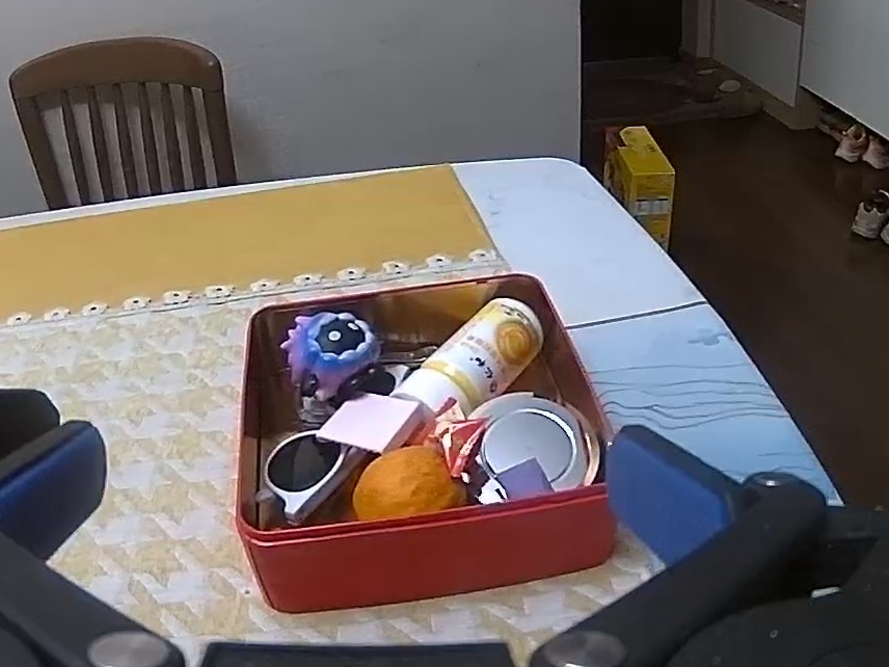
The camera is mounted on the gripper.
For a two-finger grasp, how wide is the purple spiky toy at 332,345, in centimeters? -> about 4.9 cm
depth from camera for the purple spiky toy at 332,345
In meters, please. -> about 0.412 m
